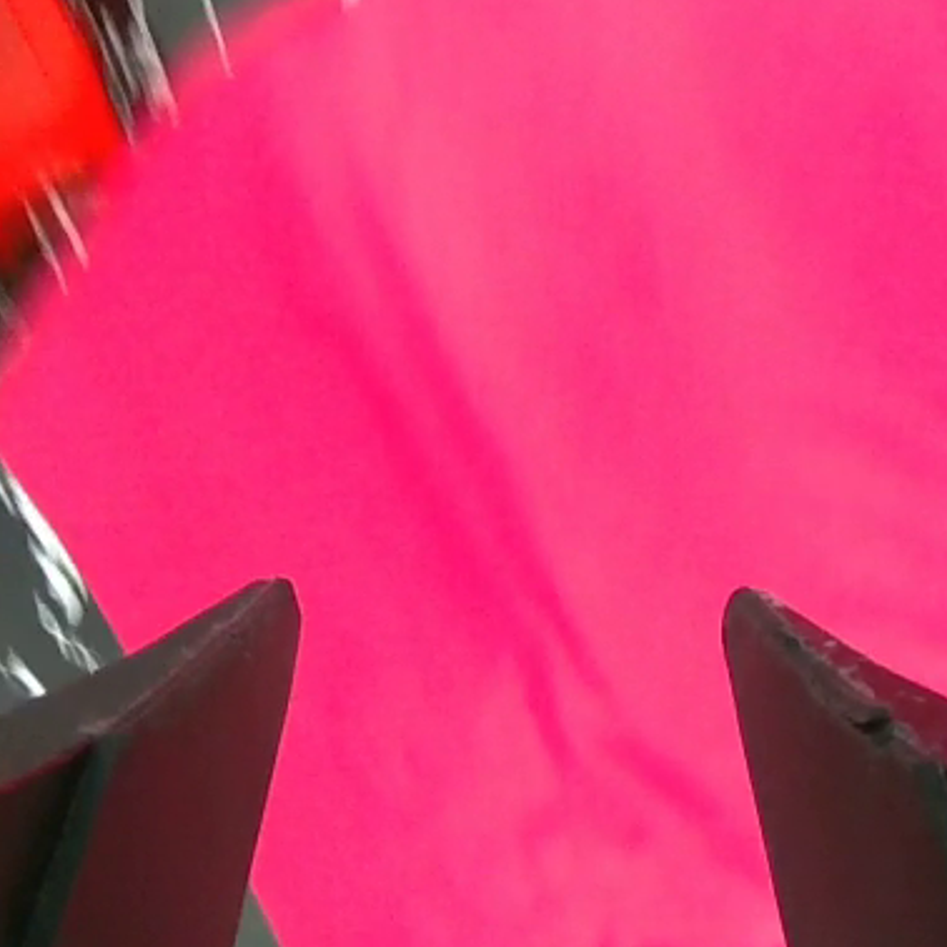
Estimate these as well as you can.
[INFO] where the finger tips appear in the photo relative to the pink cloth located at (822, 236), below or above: below
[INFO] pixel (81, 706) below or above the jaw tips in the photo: below
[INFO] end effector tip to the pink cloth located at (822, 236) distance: 27 cm
